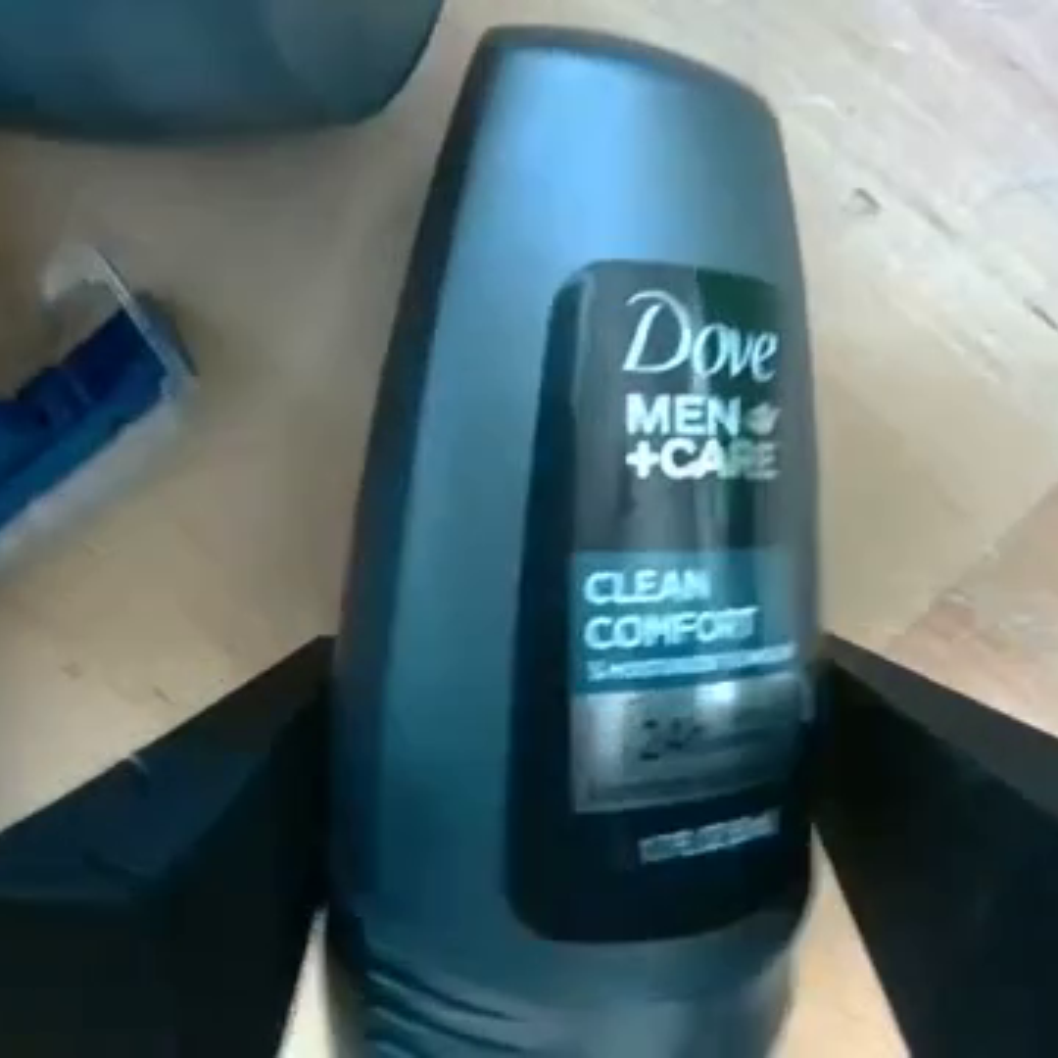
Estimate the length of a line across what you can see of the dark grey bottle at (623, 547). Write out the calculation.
Real span ≈ 4.0 cm
Edges: (356, 539), (811, 554)
Span in the image = √((811 - 356)² + (554 - 539)²) = 455 px
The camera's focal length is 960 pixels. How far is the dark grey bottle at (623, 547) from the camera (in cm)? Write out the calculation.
Depth = focal length × real span / span in the image = 960 × 4.0 / 455 = 8.4 cm
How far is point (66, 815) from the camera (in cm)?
6.5
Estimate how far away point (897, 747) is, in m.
0.090
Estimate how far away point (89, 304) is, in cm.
10.0
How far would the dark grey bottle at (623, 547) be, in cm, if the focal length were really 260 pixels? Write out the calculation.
Depth = focal length × real span / span in the image = 260 × 4.0 / 455 = 2.3 cm
